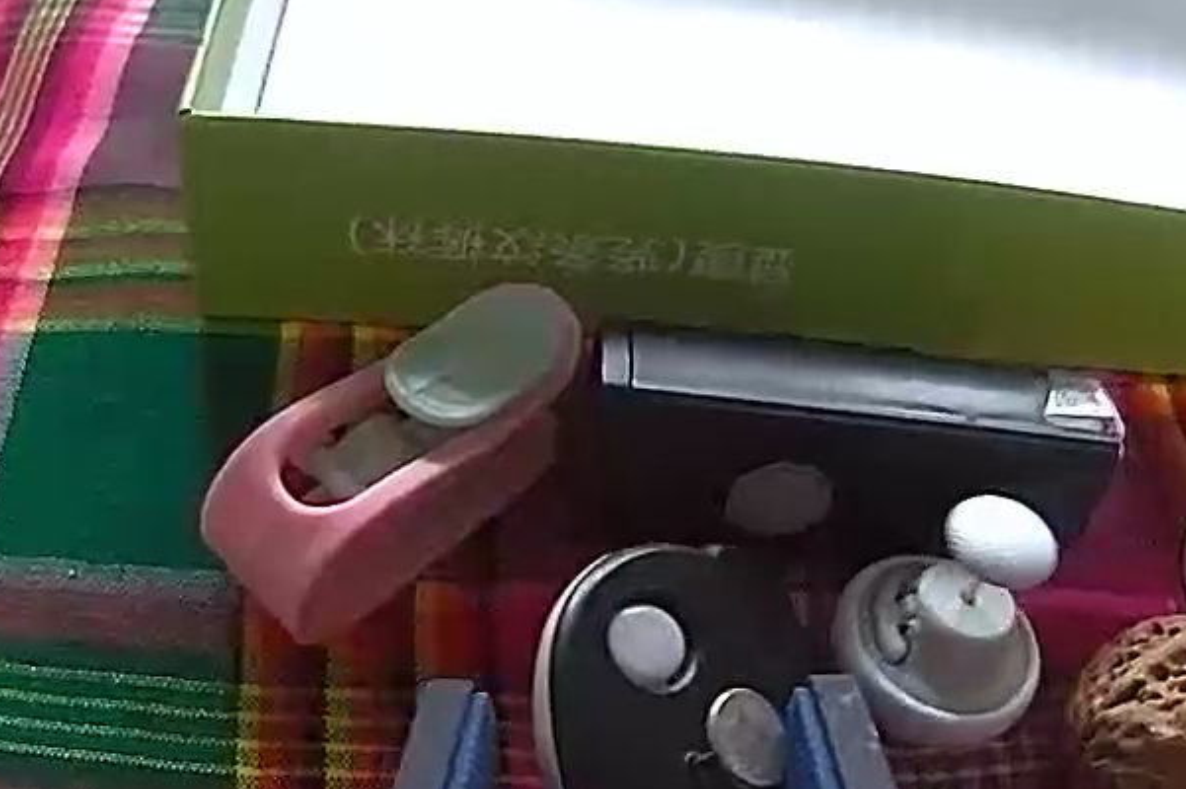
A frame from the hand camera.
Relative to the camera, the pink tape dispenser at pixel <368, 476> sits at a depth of 13.4cm.
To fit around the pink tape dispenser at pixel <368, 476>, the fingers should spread 2.3cm.
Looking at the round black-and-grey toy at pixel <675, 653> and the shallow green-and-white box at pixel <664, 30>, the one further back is the shallow green-and-white box.
